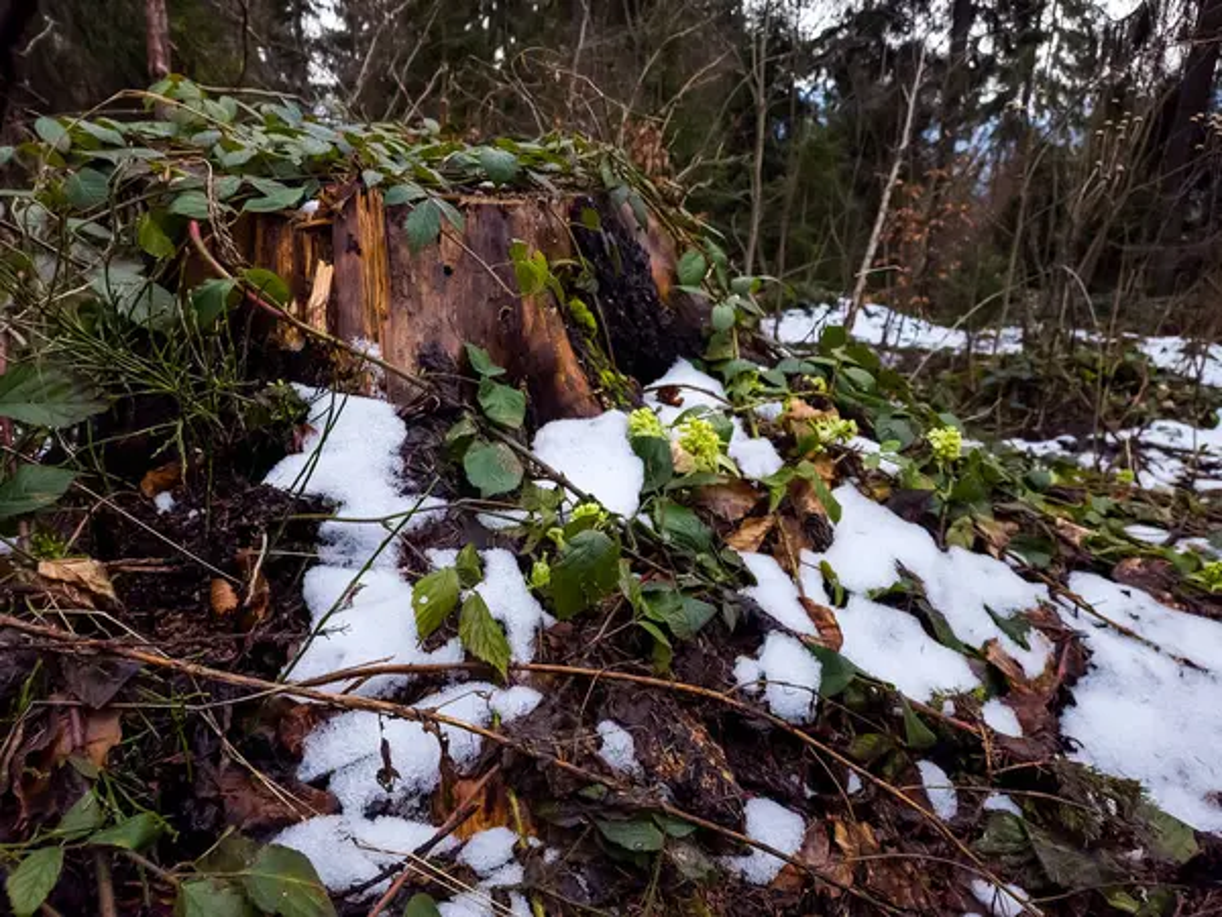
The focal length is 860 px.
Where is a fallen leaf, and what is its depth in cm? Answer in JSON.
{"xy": [80, 575], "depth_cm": 60.9}
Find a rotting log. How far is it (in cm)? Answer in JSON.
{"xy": [485, 294], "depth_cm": 86.8}
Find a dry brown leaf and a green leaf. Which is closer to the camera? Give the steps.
Dry brown leaf: pixel (269, 801), depth ≈ 55.1 cm
Green leaf: pixel (585, 573), depth ≈ 64.6 cm
Comparison: 55.1 < 64.6
Closer: dry brown leaf
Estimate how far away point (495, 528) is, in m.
0.732
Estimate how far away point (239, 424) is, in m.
0.719
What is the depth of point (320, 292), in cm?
80.2
